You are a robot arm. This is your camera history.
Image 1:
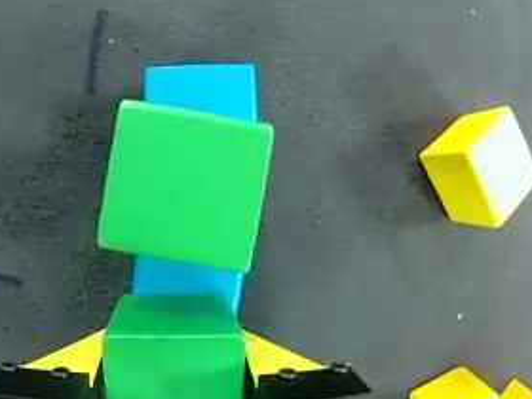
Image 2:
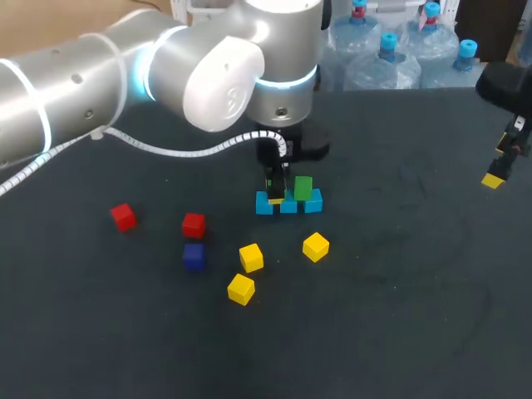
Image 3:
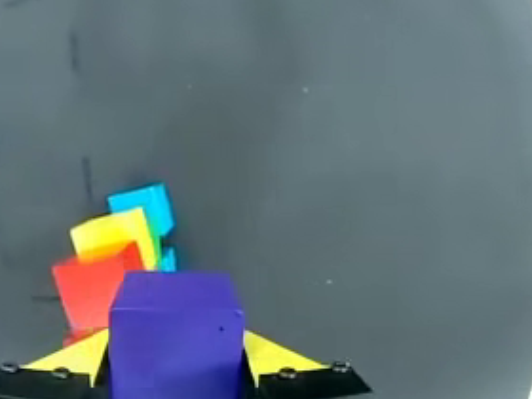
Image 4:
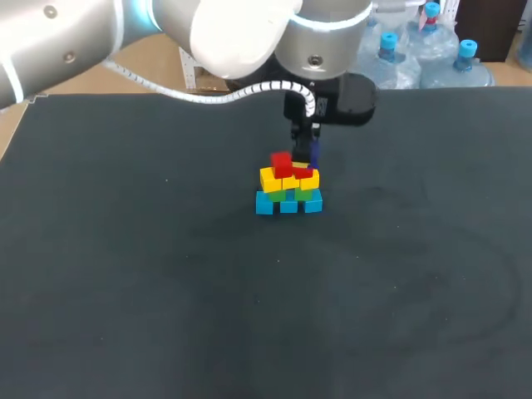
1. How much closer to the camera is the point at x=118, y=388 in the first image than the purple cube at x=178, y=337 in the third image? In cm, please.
2.1 cm
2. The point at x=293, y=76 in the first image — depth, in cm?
13.6 cm
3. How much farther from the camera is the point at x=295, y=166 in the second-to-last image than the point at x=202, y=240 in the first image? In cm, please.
18.8 cm
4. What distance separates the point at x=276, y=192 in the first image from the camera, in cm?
13.8 cm
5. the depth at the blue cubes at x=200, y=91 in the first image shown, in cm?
10.2 cm
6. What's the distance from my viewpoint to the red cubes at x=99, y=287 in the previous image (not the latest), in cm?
14.3 cm
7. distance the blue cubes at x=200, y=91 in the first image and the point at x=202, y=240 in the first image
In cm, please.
4.5 cm
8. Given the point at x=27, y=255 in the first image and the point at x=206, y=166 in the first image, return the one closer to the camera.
The point at x=206, y=166 in the first image
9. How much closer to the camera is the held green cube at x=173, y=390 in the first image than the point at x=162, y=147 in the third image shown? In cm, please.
18.0 cm
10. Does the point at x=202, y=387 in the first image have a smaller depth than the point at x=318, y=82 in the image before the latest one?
Yes
